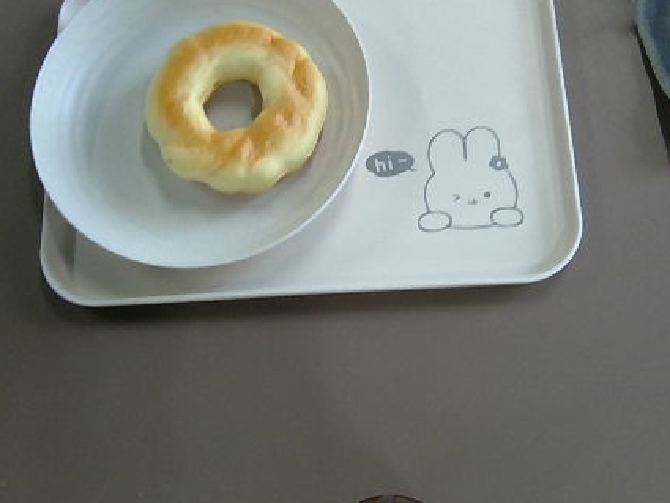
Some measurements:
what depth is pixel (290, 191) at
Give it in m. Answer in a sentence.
Pixel (290, 191) has a depth from the camera of 0.425 m.
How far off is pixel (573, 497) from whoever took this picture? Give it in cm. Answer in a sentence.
The camera is separated from pixel (573, 497) by 37.0 cm.
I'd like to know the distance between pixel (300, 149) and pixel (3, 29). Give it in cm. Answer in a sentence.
The straight-line distance between pixel (300, 149) and pixel (3, 29) is 22.6 cm.
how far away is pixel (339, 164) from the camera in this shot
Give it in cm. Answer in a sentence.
Along the camera's viewing axis, pixel (339, 164) is 41.8 cm out.
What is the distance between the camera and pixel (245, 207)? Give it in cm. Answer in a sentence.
Looking through the camera, pixel (245, 207) is about 42.5 cm away.
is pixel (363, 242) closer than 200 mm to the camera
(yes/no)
no
